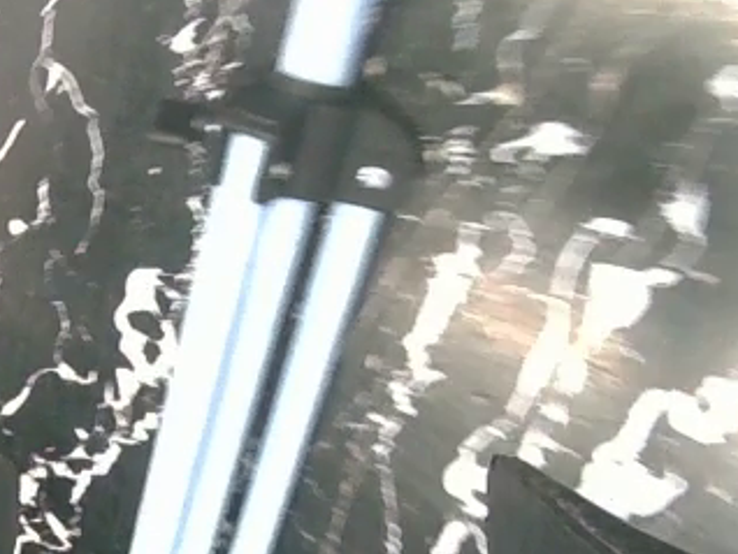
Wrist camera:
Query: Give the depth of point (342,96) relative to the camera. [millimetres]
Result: 251 millimetres
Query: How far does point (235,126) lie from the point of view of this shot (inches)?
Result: 9.3 inches
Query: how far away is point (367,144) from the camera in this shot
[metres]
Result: 0.263 metres
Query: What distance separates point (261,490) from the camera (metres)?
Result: 0.314 metres
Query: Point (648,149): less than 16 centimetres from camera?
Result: nope
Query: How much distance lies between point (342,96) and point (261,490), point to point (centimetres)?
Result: 14.2 centimetres
